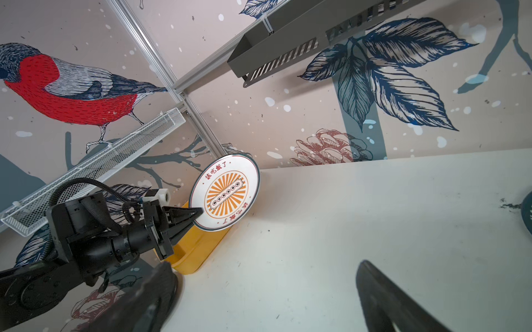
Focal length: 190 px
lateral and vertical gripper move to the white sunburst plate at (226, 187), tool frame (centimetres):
left 8.3, down 14.7
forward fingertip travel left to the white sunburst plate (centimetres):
29.1
